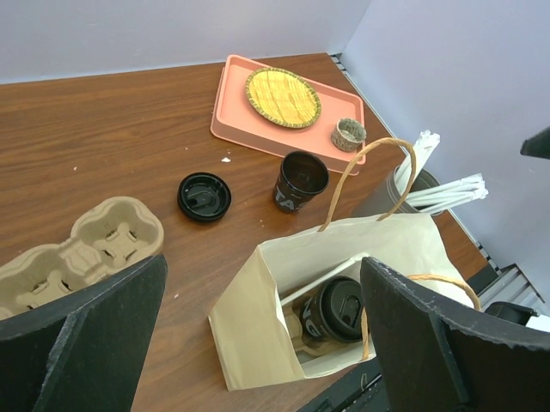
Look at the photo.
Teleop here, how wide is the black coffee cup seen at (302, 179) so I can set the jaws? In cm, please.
10.8 centimetres

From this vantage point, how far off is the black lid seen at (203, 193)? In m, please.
0.582 metres

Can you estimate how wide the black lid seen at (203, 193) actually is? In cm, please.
8.9 centimetres

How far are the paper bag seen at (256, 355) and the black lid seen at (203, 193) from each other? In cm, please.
32.4 centimetres

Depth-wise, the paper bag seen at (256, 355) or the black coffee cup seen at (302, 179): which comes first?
the paper bag

